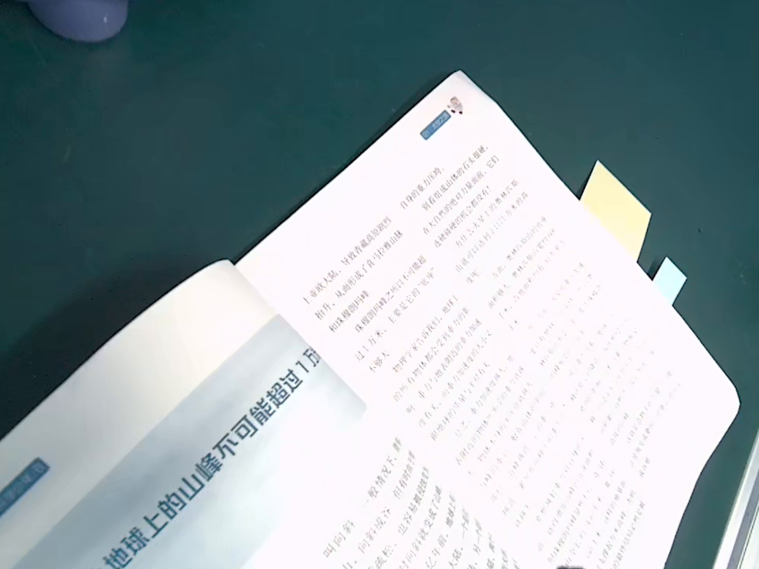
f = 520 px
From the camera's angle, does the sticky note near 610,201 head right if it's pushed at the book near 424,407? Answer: No
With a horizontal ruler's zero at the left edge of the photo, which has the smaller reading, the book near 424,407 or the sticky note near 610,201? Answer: The book
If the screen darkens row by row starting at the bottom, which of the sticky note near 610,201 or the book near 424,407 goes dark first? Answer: The book
